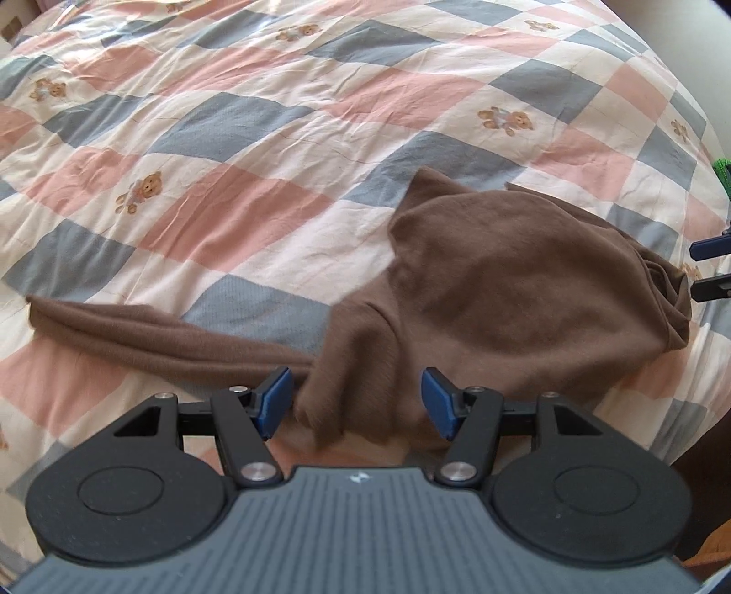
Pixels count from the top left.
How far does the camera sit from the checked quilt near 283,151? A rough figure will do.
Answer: about 15 inches
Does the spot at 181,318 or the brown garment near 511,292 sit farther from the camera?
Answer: the spot at 181,318
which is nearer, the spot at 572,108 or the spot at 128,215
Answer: the spot at 128,215
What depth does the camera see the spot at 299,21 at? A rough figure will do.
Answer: about 18 inches
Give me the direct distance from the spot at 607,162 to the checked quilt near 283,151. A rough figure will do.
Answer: about 18 inches
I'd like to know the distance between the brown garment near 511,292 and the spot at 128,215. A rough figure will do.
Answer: about 17 inches
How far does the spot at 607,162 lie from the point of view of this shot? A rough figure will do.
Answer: about 15 inches
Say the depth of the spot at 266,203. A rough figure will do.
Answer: about 14 inches
